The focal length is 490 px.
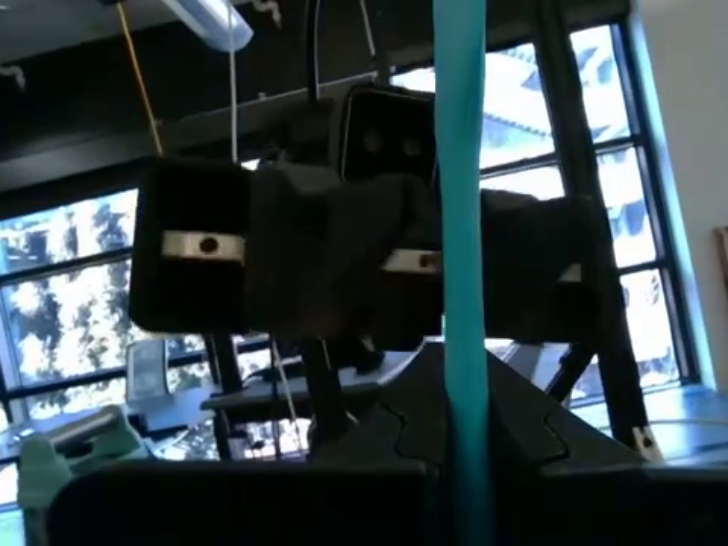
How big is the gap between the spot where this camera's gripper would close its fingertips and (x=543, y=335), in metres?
0.086

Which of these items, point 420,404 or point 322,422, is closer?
point 420,404

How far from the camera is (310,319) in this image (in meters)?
0.165

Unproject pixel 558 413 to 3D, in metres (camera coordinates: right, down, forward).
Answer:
(0.029, 0.021, 0.070)

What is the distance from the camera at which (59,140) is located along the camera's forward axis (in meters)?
3.408

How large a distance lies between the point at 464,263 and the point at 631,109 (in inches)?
140.27

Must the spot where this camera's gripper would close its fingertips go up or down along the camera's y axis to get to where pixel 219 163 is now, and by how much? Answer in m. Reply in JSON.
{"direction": "up", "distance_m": 0.059}

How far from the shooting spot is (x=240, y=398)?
106.8 centimetres

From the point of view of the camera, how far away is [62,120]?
340.4cm

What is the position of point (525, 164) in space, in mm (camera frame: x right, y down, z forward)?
(1084, -726, 3215)

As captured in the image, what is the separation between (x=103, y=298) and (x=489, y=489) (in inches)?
152.89

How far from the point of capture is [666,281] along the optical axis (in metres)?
3.066

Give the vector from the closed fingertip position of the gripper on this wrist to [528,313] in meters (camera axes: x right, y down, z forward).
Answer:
(0.041, -0.005, 0.067)

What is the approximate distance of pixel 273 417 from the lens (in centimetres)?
102.9

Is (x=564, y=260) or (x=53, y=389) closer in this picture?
(x=564, y=260)

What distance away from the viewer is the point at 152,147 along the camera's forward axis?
10.874 ft

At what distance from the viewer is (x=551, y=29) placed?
534mm

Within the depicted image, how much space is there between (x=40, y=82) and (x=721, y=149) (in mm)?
4323

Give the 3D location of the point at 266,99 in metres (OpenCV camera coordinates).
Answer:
(-0.642, -1.152, 3.323)

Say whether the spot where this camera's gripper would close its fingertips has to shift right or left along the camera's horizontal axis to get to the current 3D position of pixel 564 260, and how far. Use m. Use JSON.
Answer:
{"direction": "right", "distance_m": 0.049}

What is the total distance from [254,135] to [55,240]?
5.177 feet

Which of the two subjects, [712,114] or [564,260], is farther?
[712,114]

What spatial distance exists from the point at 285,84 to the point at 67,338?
2305 mm

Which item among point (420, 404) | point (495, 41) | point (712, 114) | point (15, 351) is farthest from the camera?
point (15, 351)

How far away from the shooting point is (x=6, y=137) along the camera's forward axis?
3465 millimetres

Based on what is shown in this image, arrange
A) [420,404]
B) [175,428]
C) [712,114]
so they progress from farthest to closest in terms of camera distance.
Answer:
[712,114]
[175,428]
[420,404]

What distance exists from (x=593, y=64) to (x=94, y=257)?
3.585 m
